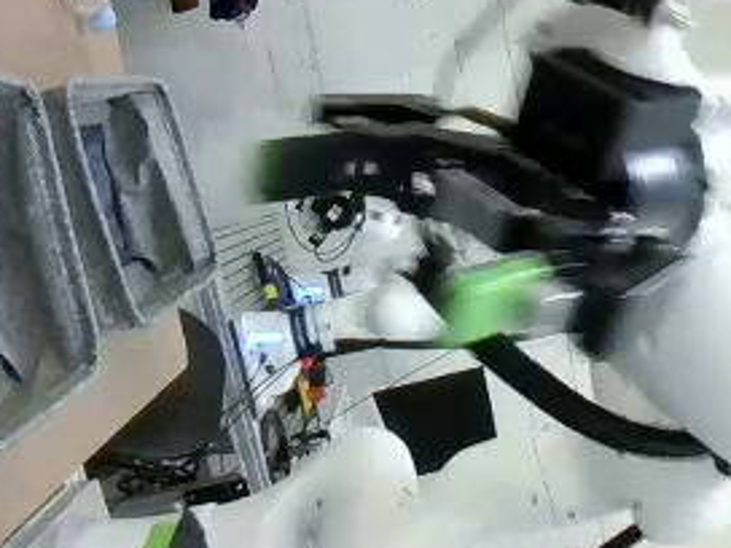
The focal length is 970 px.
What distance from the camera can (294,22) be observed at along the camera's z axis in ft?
11.615

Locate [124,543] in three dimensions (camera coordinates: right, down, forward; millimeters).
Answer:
(-259, 288, 999)

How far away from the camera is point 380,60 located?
3.534 meters

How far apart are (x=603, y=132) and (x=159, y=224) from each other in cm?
75.7

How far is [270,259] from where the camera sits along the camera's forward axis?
2.556 m

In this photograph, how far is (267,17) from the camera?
3.553 m

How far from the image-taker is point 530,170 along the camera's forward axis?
35.6 centimetres

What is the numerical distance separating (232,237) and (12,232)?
1.703 m

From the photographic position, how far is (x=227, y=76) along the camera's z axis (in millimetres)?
3606

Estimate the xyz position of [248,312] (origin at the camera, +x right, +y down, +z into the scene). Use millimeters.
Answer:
(-264, 87, 2196)

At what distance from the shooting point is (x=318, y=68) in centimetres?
355.9

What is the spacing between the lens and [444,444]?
3023mm

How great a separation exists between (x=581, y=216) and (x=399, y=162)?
69mm

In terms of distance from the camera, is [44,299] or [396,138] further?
[44,299]

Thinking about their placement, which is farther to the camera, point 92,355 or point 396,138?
point 92,355

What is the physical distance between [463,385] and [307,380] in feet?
2.024

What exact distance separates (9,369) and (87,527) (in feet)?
1.286

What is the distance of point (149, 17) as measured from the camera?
3630 mm

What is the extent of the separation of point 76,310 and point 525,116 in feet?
1.413

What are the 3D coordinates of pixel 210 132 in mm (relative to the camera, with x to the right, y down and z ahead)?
(-587, -533, 3648)
